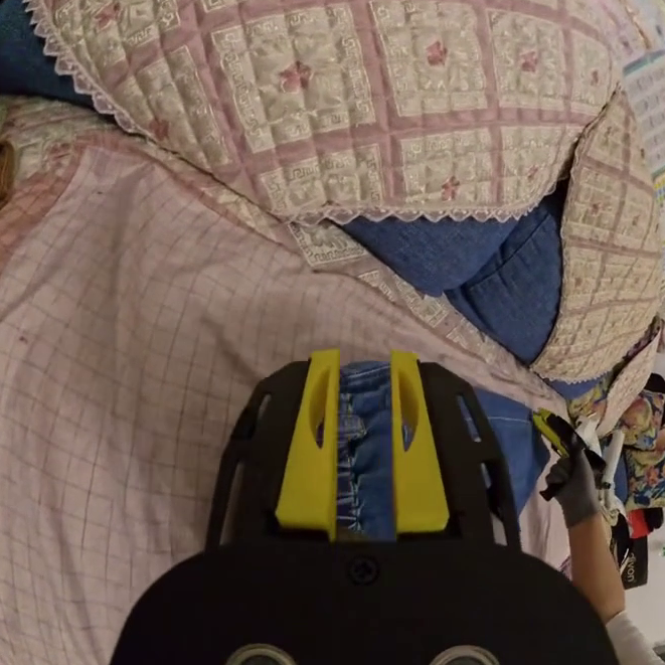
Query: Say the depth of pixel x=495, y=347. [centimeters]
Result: 101.4 centimeters
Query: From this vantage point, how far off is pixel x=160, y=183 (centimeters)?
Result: 38.0 centimeters
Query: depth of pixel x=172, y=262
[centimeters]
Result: 36.9 centimeters
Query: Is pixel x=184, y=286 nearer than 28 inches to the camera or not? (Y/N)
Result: Y
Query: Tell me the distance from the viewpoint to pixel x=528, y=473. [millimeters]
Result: 724 millimeters
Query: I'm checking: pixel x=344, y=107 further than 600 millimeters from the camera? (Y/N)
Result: N
